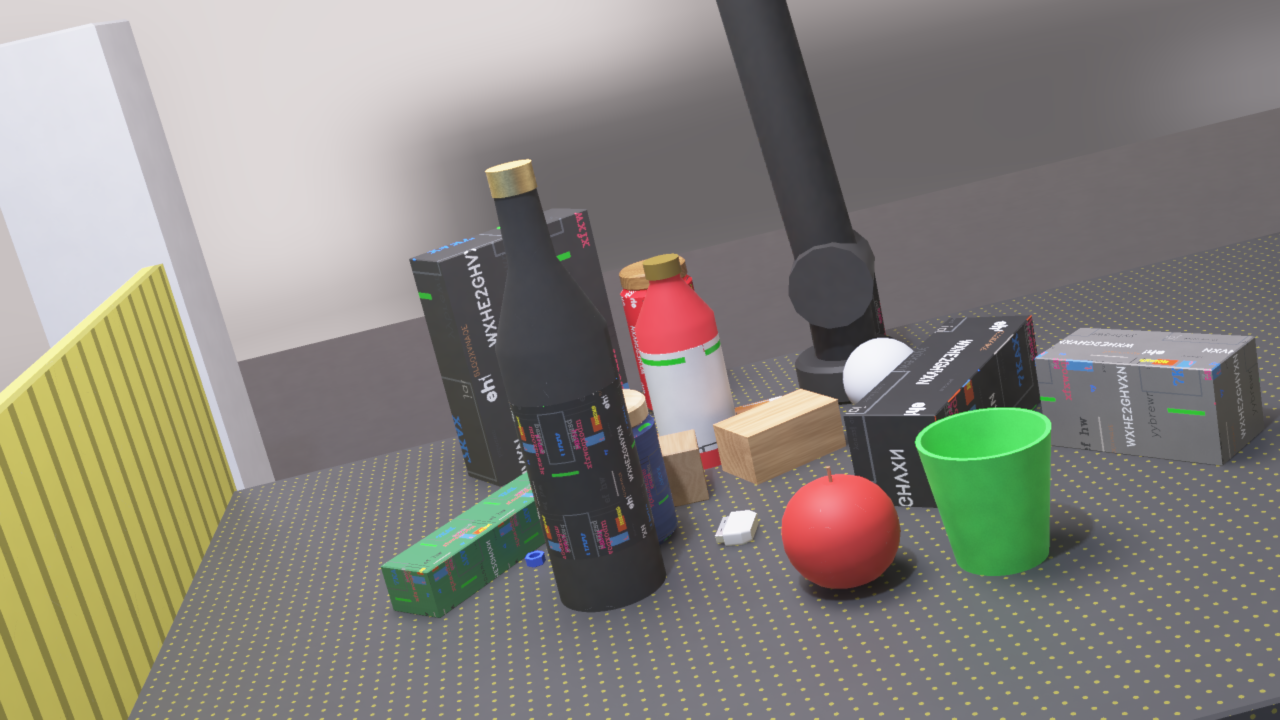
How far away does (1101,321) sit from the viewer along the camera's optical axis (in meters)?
1.29

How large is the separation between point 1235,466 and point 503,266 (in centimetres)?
59.6

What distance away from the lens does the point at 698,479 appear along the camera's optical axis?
43.13 inches

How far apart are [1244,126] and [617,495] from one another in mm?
5359

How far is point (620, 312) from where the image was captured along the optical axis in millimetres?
5008

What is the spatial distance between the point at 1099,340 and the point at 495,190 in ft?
1.51

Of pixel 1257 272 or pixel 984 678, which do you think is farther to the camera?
pixel 1257 272

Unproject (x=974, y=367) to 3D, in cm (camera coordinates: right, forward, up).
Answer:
(24.5, 104.3, -0.5)

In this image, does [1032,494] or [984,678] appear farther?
[1032,494]

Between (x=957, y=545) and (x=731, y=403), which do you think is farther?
(x=731, y=403)

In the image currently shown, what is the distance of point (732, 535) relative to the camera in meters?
1.01

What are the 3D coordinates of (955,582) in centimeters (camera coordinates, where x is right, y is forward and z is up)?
(19.7, 88.8, -13.9)

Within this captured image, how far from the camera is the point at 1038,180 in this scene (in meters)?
5.52

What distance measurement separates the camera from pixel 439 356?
4.057ft

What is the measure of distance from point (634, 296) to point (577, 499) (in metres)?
0.38

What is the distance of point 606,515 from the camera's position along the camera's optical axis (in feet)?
3.08

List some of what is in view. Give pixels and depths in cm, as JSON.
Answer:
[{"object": "nut", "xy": [535, 559], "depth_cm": 105.1}, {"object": "block", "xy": [779, 436], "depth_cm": 111.1}]

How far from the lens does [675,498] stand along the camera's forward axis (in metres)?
1.10
